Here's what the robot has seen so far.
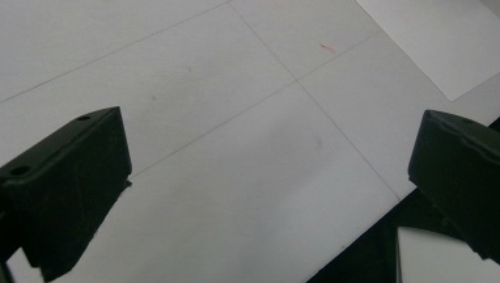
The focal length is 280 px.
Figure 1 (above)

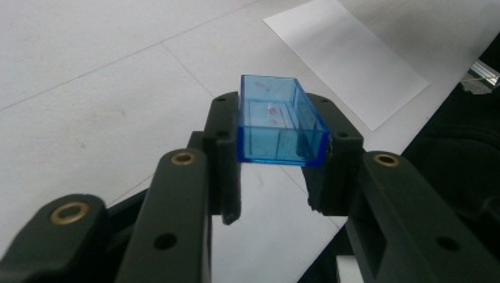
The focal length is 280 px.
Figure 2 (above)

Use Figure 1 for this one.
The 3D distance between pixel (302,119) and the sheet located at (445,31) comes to 0.158 meters.
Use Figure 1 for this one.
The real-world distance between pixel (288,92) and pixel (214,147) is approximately 0.068 meters.
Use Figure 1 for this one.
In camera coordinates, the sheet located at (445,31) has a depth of 0.241 meters.
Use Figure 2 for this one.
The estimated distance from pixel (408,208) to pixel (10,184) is 0.193 meters.
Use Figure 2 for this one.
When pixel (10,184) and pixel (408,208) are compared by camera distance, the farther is pixel (10,184).
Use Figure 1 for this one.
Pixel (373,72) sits 0.218 meters from the camera.
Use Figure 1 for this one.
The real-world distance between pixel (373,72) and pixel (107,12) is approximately 0.211 meters.
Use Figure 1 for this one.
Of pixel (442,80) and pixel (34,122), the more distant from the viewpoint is pixel (442,80).
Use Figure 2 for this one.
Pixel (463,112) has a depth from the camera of 0.303 meters.
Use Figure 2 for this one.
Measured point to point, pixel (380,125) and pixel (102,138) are 0.217 meters apart.
